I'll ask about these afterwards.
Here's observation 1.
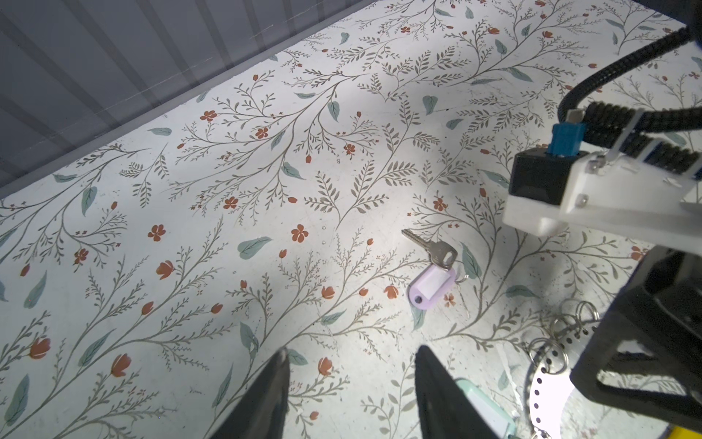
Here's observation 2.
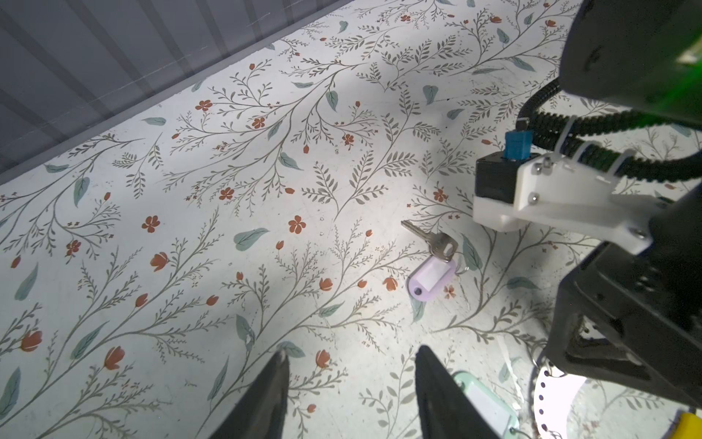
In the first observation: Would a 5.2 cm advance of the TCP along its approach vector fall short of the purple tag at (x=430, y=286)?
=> Yes.
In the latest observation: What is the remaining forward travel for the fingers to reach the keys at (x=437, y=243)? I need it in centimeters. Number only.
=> 12.8
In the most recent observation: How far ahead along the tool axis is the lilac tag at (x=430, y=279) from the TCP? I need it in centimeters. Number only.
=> 10.4
